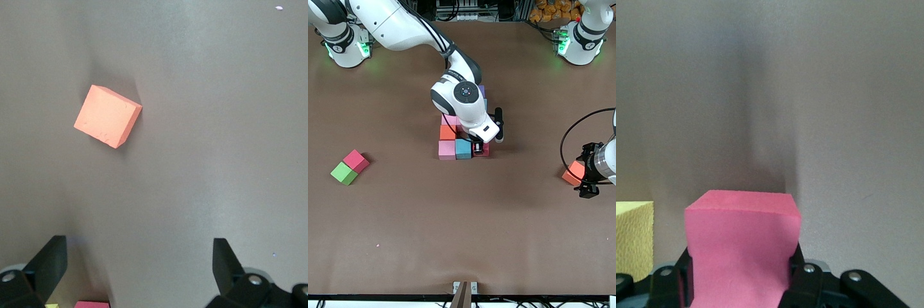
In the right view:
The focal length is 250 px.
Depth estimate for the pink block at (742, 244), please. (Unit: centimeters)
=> About 12.5cm from the camera.
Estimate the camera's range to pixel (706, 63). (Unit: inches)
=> Roughly 7.6in from the viewpoint.
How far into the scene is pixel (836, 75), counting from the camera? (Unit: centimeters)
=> Looks like 20.0cm.
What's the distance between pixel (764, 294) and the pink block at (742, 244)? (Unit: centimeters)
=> Somewhere around 3.0cm.
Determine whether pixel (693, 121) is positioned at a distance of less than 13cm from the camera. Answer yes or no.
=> no
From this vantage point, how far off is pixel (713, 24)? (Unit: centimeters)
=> Maybe 19.4cm.
